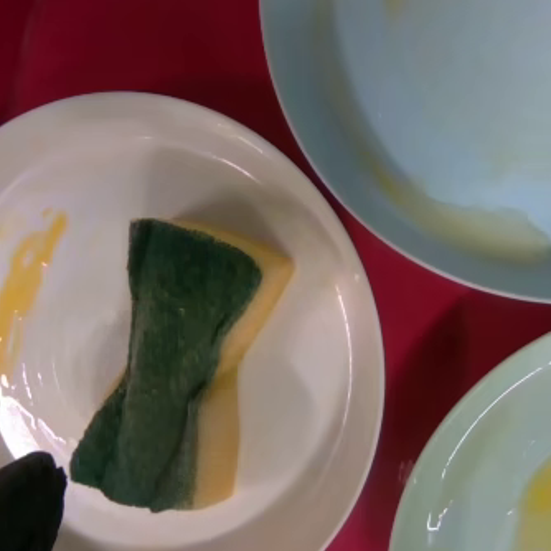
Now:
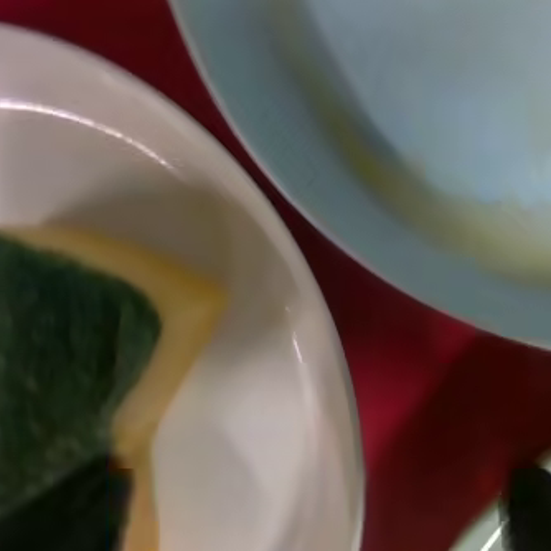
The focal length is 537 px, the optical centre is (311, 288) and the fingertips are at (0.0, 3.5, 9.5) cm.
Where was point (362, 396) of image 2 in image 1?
[384, 335]
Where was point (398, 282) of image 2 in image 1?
[409, 252]
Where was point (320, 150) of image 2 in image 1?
[360, 172]
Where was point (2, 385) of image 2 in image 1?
[166, 310]
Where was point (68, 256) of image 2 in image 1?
[207, 234]
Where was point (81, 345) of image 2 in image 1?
[212, 289]
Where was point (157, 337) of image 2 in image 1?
[258, 283]
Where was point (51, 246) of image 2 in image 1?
[196, 228]
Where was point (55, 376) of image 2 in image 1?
[194, 308]
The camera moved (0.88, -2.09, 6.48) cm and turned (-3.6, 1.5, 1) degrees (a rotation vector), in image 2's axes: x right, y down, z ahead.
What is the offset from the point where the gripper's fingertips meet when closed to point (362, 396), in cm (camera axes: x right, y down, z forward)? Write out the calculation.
Same point in image 1: (384, 335)
Lens distortion: small
With the camera's turn undone = (384, 335) rotated by (3.6, -1.5, -1) degrees = (370, 300)
Parallax in y = 300 - 396 = -96 px
Pixels from centre = 300 - 288 = 12 px
Depth = (focal length * move down - pixels from centre * move ahead) / parallax = (537 * (-2.09) - 12 * 6.48) / (-96) = (-1122.33 - 77.76) / (-96) = -1200.09 / (-96) = 12.5 cm
Right of the camera = (x - centre x) * depth / focal length = (362 - 311) * 12.5 / 537 = 1.2 cm
Down from the camera = (y - centre y) * depth / focal length = (396 - 288) * 12.5 / 537 = 2.5 cm
From the fingertips = (right, down, depth) - fingertips = (1.2, 2.5, 12.5) - (0.0, 3.5, 9.5) = (1.2, -1.0, 3.0) cm
If I closed now, would that point be between the fingertips? no
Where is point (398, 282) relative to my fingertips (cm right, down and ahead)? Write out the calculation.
Same point in image 1: (409, 252)
Lens distortion: small
With the camera's turn undone = (409, 252) rotated by (3.6, -1.5, -1) degrees = (394, 217)
Parallax in y = 217 - 282 = -65 px
Pixels from centre = 217 - 288 = -71 px
Depth = (focal length * move down - pixels from centre * move ahead) / parallax = (537 * (-2.09) - (-71) * 6.48) / (-65) = (-1122.33 - (-460.08)) / (-65) = -662.25 / (-65) = 10.2 cm
Right of the camera = (x - centre x) * depth / focal length = (398 - 311) * 10.2 / 537 = 1.7 cm
Down from the camera = (y - centre y) * depth / focal length = (282 - 288) * 10.2 / 537 = -0.1 cm
From the fingertips = (right, down, depth) - fingertips = (1.7, -0.1, 10.2) - (0.0, 3.5, 9.5) = (1.7, -3.6, 0.7) cm
If I closed now, would that point be between the fingertips? no
